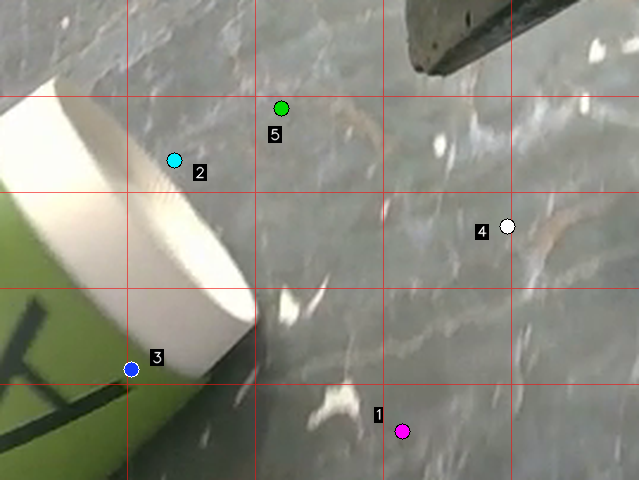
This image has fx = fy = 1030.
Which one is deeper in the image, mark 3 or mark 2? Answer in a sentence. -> Mark 2 lies farther out.
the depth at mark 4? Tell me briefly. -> Maybe 0.184 m.
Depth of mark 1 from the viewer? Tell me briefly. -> 0.178 m or so.
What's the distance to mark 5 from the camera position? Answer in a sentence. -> The depth is 0.234 m.
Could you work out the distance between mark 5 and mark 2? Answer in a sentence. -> They're about 0.033 m apart.
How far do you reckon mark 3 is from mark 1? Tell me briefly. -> Roughly 0.046 m.
